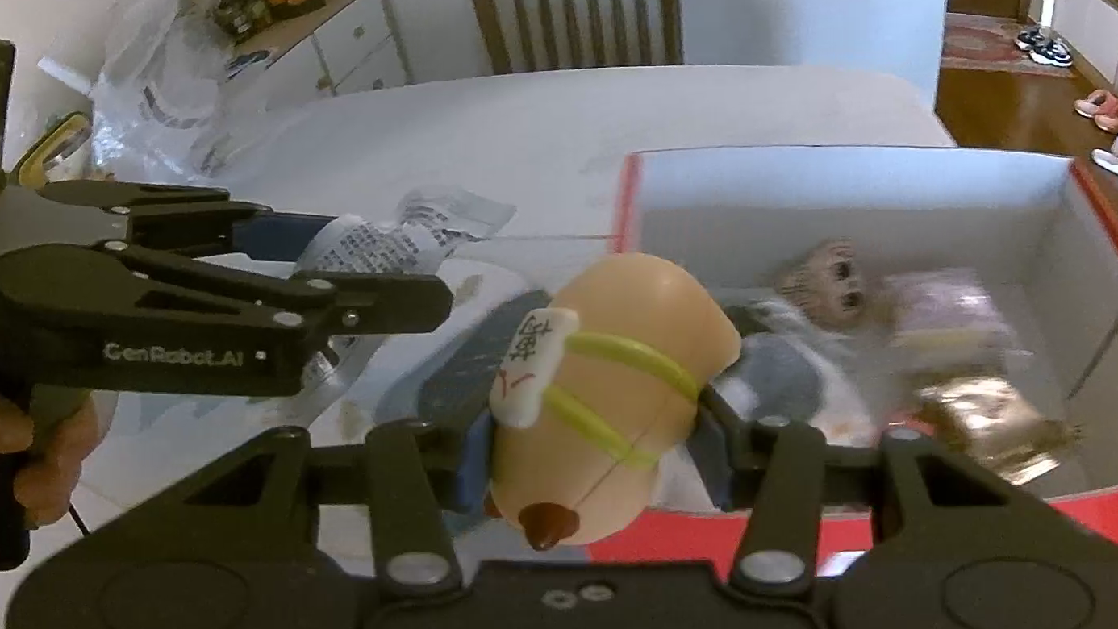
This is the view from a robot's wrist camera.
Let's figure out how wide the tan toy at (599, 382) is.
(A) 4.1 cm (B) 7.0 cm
(A)
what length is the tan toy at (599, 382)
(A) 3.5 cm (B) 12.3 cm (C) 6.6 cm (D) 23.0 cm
(C)
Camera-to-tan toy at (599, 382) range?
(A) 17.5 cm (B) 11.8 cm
(B)
